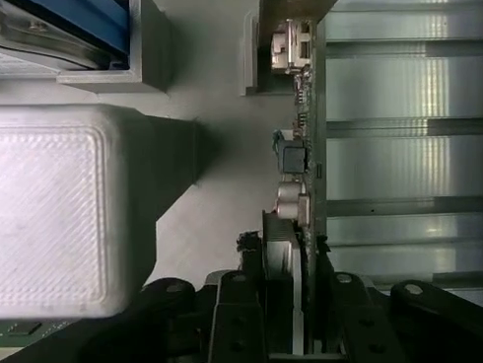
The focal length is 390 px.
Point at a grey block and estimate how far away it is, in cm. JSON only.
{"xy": [28, 201], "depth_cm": 4.9}
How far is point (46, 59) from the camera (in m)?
0.126
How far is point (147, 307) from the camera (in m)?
0.092
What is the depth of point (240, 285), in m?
0.104
